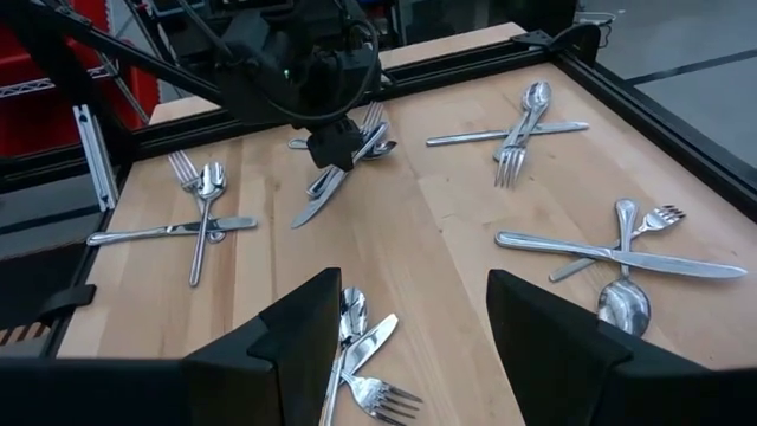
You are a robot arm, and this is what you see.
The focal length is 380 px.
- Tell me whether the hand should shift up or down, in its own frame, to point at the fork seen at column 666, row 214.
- down
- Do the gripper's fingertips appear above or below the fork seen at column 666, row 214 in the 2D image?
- below
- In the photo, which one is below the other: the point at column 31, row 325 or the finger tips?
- the point at column 31, row 325
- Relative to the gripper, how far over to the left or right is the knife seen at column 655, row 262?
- 24.7 cm right
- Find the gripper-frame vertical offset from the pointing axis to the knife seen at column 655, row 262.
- 11.0 cm down
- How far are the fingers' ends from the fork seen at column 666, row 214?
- approximately 40.2 cm
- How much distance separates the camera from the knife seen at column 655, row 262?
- approximately 35.5 cm
